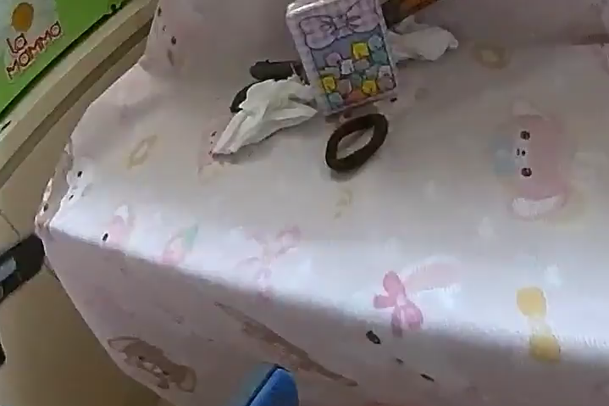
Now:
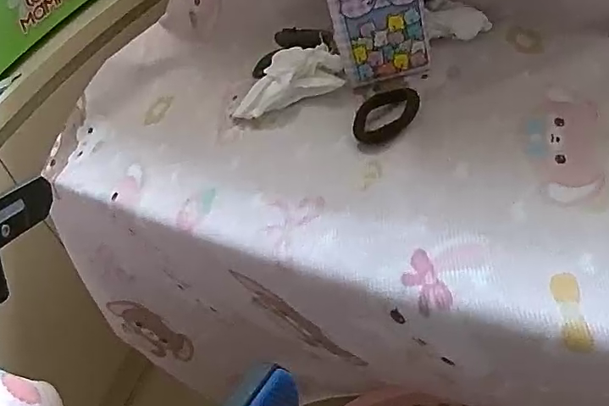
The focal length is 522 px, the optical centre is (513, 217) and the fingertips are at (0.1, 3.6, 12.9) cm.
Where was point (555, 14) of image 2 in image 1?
[518, 28]
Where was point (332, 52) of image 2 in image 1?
[303, 83]
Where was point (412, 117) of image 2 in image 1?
[381, 142]
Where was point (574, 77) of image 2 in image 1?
[539, 89]
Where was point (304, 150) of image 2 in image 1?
[280, 181]
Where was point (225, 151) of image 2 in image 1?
[207, 187]
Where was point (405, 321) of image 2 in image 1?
[380, 342]
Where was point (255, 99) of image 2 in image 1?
[232, 134]
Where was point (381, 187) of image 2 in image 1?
[353, 213]
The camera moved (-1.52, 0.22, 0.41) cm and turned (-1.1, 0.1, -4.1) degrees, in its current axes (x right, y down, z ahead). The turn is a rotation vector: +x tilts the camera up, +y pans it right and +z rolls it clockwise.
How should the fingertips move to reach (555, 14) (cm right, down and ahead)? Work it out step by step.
In image 1: (518, 28)
Lens distortion: small
Corrected for the turn = (518, 28) rotated by (1.1, -0.1, 4.1) degrees = (531, 17)
Shift in x = 531 - 555 = -24 px
Pixels from centre = 531 - 513 = 18 px
Depth = (focal length · move right - pixels from centre · move ahead) / shift = (522 · (-1.52) - 18 · 0.41) / (-24) = (-793.44 - 7.38) / (-24) = -800.82 / (-24) = 33.4 cm
Right of the camera ≈ 2.8 cm
Down from the camera ≈ -13.7 cm
Offset = (right, down, depth) - fingertips = (2.8, -13.7, 33.4) - (0.1, 3.6, 12.9) = (2.7, -17.3, 20.5) cm
Would closing now pinch that exact spot? no
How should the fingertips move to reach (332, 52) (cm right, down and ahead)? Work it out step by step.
In image 1: (303, 83)
Lens distortion: too large to triangulate
Estimated depth ≈ 29.8 cm
Right of the camera ≈ -11.2 cm
Down from the camera ≈ -10.2 cm
Offset = (right, down, depth) - fingertips = (-11.2, -10.2, 29.8) - (0.1, 3.6, 12.9) = (-11.3, -13.8, 16.9) cm
Would closing now pinch that exact spot? no
